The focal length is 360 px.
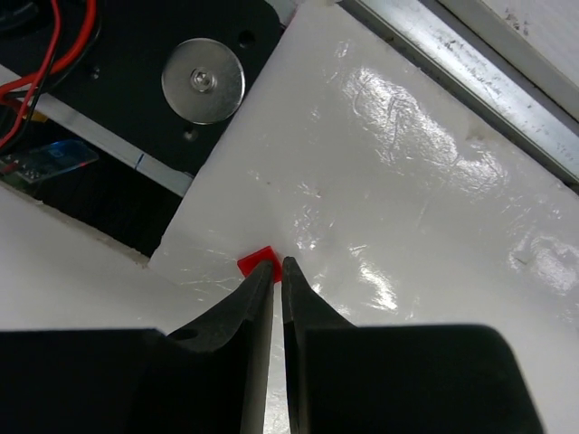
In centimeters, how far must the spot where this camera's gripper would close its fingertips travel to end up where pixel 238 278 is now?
2.2

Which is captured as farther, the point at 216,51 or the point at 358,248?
the point at 358,248

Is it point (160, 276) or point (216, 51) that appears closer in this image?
point (216, 51)

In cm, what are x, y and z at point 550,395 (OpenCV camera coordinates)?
(13.8, 9.4, 18.8)

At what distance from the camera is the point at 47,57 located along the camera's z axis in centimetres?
12.1

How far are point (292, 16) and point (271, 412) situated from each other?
0.14 meters

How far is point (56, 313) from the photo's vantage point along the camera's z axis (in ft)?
0.52

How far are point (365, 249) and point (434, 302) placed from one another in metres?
0.04

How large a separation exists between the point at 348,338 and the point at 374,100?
12.9 centimetres

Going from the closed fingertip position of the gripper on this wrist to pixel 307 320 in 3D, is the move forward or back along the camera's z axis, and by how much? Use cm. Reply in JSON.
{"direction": "back", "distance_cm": 6.7}

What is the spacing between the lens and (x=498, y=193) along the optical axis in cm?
15.9

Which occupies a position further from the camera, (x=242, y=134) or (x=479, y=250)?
(x=479, y=250)

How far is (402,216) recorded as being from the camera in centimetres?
15.7

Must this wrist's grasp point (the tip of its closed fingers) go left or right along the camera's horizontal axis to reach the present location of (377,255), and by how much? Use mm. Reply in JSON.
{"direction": "right", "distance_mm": 44}

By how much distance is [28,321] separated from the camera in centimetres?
15.9

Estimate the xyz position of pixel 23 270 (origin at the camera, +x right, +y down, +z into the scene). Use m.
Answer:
(-0.116, 0.022, 0.153)

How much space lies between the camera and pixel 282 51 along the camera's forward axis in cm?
13.7

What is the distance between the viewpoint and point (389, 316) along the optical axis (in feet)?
0.56

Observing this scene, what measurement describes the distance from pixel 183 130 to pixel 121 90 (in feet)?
0.09

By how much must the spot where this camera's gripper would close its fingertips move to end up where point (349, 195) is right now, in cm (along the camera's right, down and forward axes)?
(3.0, -2.9, 0.4)

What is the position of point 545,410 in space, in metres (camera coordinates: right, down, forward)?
(0.136, 0.103, 0.190)

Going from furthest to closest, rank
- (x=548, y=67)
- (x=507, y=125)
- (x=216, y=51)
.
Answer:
(x=507, y=125) → (x=548, y=67) → (x=216, y=51)

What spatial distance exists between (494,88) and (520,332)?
121mm

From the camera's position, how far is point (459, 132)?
15.1cm

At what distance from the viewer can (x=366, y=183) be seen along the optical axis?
5.99 inches

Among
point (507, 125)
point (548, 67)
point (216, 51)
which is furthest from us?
point (507, 125)

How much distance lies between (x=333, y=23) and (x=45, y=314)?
0.17 m
